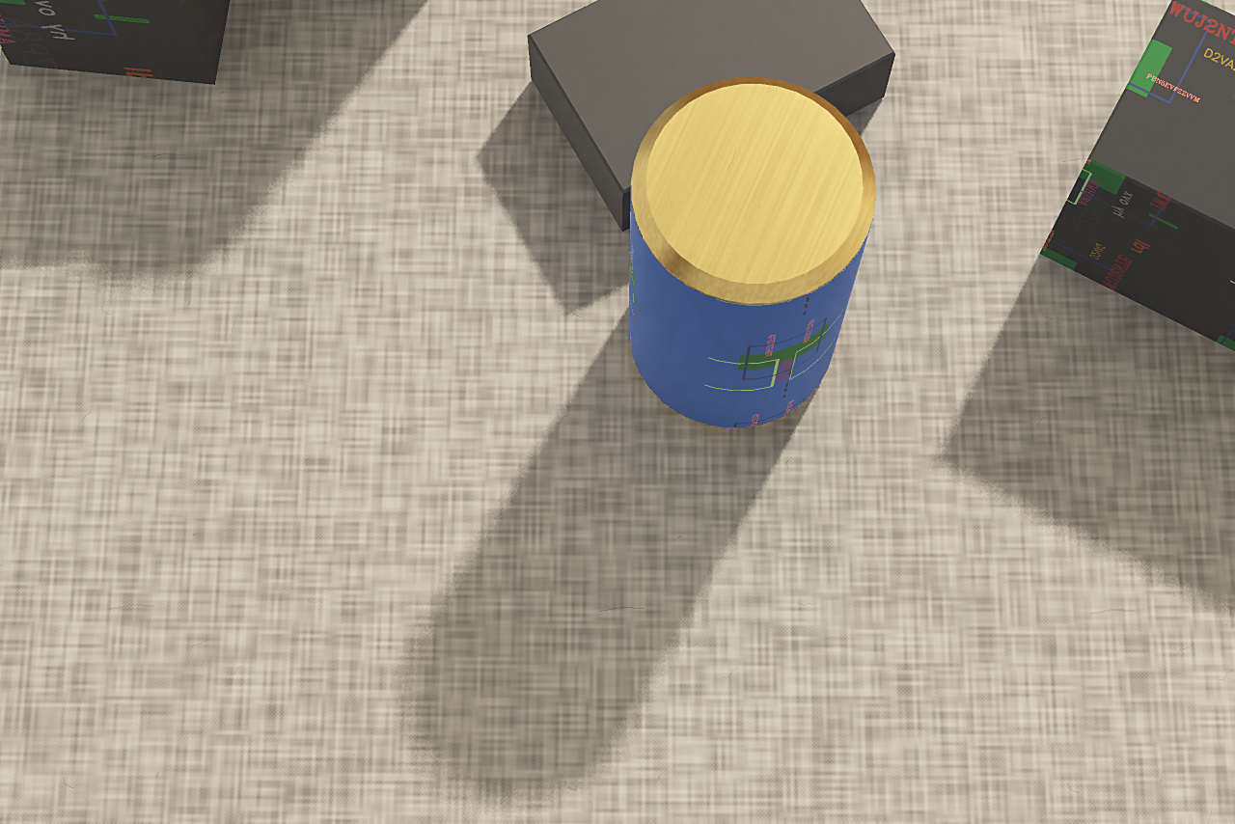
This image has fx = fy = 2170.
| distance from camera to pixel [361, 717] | 26 inches |
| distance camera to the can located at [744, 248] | 23 inches |
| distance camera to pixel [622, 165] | 27 inches |
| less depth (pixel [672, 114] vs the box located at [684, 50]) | pixel [672, 114] |
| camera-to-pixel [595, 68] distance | 27 inches |
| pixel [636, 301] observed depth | 25 inches |
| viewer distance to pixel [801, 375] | 26 inches |
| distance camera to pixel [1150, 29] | 29 inches |
